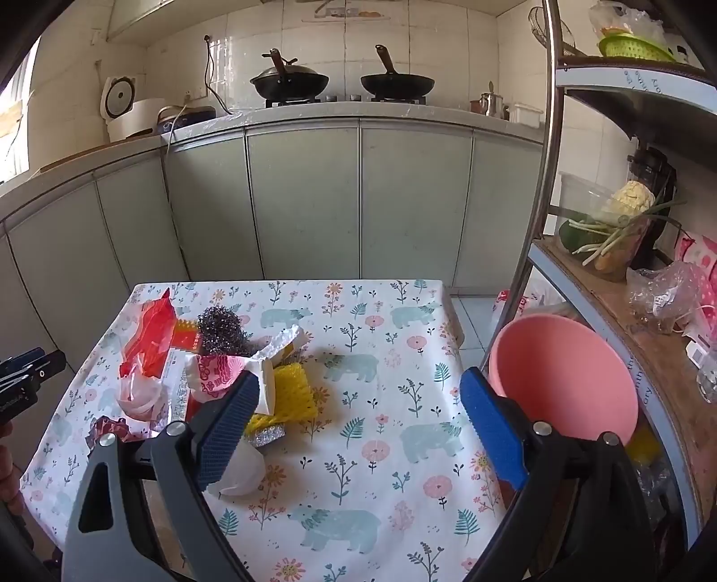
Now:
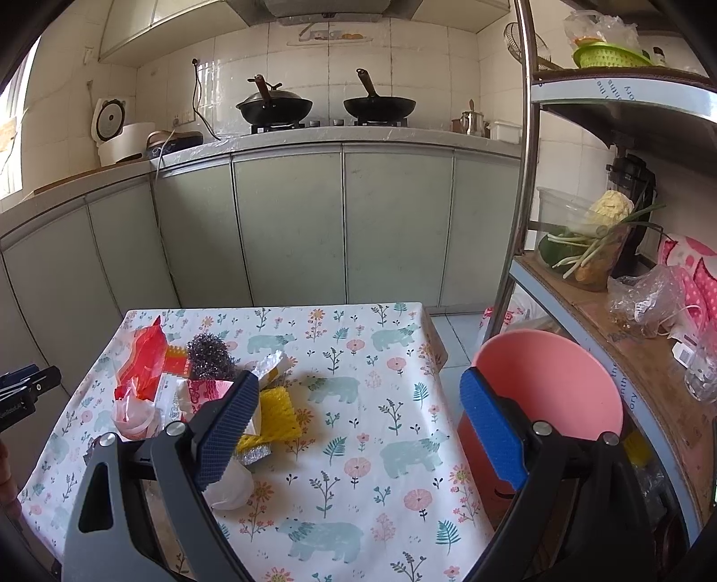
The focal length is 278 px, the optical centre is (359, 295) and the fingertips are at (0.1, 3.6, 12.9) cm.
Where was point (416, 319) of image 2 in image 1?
[437, 297]
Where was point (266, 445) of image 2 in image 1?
[280, 425]
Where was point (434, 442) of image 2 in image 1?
[455, 426]
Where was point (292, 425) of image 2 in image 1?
[308, 405]
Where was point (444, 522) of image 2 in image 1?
[463, 511]
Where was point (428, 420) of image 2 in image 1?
[450, 402]
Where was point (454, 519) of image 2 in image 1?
[474, 508]
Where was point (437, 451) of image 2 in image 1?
[458, 435]
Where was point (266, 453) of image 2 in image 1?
[280, 435]
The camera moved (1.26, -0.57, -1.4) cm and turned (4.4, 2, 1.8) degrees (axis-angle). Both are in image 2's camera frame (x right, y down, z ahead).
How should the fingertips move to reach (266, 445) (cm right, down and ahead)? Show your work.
In image 1: (280, 425)
Lens distortion: too large to triangulate
Depth ≈ 20.9 cm
Right of the camera ≈ -8.1 cm
Down from the camera ≈ 13.2 cm
Offset = (right, down, depth) − fingertips = (-8.1, 13.2, 20.9) − (0.1, 3.6, 12.9) = (-8.2, 9.6, 8.0) cm
Would the fingertips close on that exact spot? no
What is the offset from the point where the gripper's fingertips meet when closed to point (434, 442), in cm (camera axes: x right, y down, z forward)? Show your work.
In image 1: (455, 426)
Lens distortion: too large to triangulate
Depth ≈ 22.2 cm
Right of the camera ≈ 6.9 cm
Down from the camera ≈ 13.6 cm
Offset = (right, down, depth) − fingertips = (6.9, 13.6, 22.2) − (0.1, 3.6, 12.9) = (6.8, 10.0, 9.3) cm
Would the fingertips close on that exact spot? no
